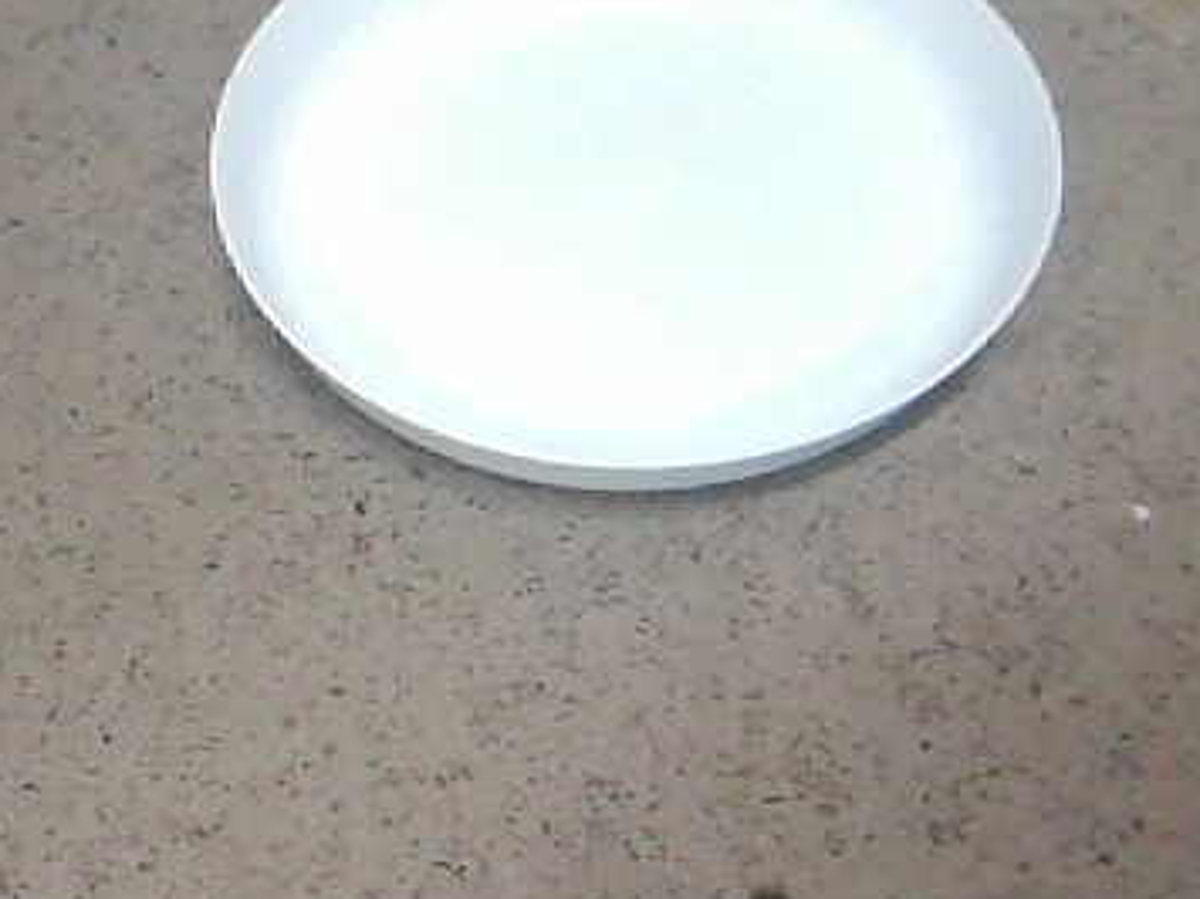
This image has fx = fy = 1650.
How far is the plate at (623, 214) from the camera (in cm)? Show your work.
Physical span ≈ 17.7 cm
Edges: (218, 216), (1056, 216)
Span in the image = 1056 - 218 = 838 px
Distance from the camera = focal length × physical span / span in the image = 1650 × 17.7 / 838 = 34.9 cm
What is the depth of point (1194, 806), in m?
0.299
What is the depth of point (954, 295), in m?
0.351
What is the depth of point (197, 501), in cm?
34.6
